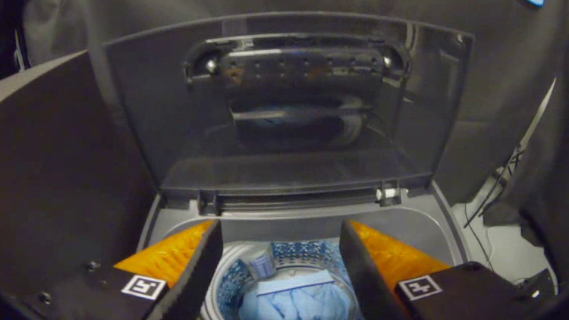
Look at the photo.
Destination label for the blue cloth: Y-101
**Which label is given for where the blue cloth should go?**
The blue cloth should go to Y-101.

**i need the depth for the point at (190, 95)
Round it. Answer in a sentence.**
The depth at the point at (190, 95) is 20 cm.

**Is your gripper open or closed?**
Your gripper is open.

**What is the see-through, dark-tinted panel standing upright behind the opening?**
A raised lid

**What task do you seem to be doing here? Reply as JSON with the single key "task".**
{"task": "loading or unloading laundry in a top-loading washing machine"}

